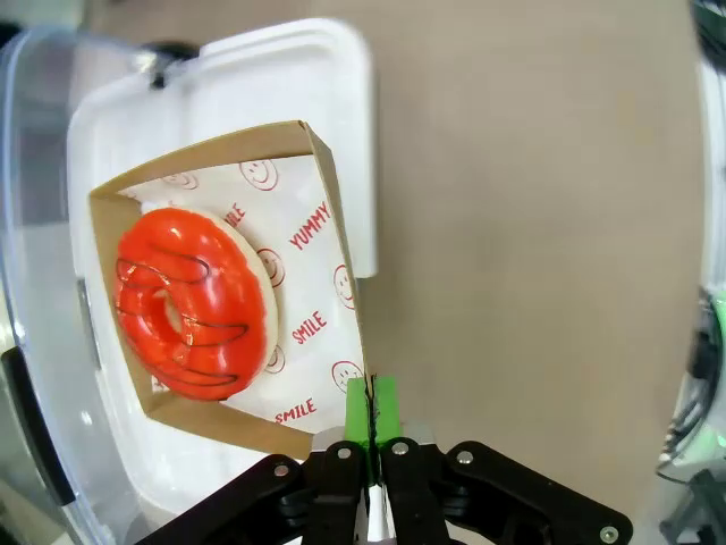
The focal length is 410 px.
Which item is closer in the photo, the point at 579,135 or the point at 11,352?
the point at 11,352

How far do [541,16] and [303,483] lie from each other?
0.307 metres

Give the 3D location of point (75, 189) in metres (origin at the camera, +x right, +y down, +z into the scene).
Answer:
(-0.288, -0.089, 0.336)

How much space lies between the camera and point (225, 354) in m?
0.153

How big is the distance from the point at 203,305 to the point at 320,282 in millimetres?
46

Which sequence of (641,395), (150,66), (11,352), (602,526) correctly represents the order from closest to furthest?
(602,526), (11,352), (150,66), (641,395)

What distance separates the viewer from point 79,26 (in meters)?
0.324

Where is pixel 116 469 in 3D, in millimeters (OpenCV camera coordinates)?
(-290, 227, 387)

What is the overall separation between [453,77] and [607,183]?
0.130 metres

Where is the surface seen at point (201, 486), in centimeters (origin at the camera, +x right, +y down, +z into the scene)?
(-17.5, 22.9, 38.6)

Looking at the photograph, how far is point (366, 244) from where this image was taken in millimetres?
266

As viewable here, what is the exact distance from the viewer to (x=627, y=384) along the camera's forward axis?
0.267m

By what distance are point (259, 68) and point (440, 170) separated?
0.154 m

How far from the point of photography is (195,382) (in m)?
0.160

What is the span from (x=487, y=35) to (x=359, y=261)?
183 millimetres

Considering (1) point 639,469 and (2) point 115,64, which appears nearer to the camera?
(1) point 639,469

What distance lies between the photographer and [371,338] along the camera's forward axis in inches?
12.16

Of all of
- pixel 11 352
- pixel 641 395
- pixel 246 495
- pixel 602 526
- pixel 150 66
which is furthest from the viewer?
pixel 641 395

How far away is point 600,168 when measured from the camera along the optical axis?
0.798 feet

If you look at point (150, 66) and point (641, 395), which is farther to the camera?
point (641, 395)

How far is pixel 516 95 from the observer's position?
0.812 ft

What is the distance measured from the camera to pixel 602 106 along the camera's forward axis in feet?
0.765

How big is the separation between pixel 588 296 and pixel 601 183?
0.266 feet
